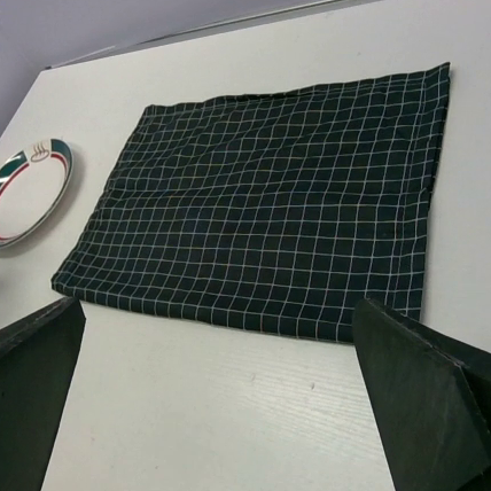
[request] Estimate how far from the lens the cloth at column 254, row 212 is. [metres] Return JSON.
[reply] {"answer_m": 0.469}
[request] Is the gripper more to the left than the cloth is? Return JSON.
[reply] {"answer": true}
